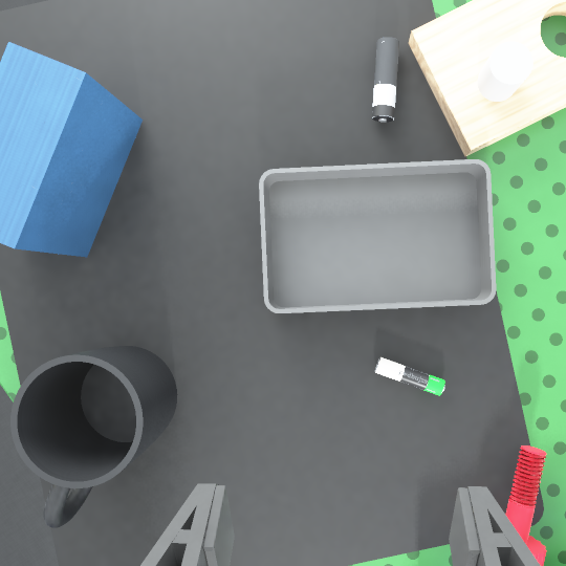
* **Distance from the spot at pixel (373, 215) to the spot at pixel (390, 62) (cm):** 10 cm
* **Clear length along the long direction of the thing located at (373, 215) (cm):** 13 cm
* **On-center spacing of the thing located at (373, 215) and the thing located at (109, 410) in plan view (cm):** 19 cm
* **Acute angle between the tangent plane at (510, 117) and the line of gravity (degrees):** 90 degrees
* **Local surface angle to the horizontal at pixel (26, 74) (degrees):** 0 degrees
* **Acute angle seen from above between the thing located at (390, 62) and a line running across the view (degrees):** 86 degrees
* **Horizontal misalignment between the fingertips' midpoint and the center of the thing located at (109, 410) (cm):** 14 cm
